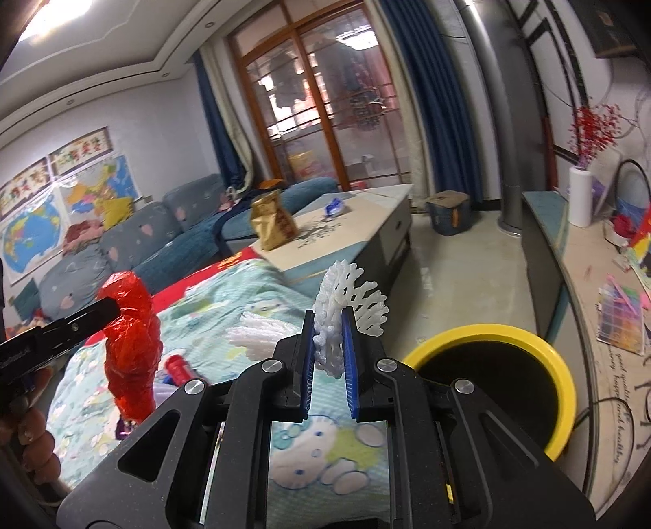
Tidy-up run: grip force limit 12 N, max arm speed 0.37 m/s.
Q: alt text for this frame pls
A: A black two-jaw gripper holds a white, branching plastic-looking piece in a living room.
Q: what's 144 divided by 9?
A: 144 divided by 9 is 16.
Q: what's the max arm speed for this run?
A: The max arm speed is 0.37 m/s.
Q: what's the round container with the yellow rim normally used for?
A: It's normally used for holding trash.
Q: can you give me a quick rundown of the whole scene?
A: It's a living room with a blue sofa along the wall, maps above it and a low table in the middle. A patterned cloth is spread out in the foreground, and there's a cabinet on the right. Glass doors with blue curtains are at the back.
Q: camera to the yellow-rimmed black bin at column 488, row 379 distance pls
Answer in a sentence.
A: The range from the camera to the yellow-rimmed black bin at column 488, row 379 is 32.9 centimeters.
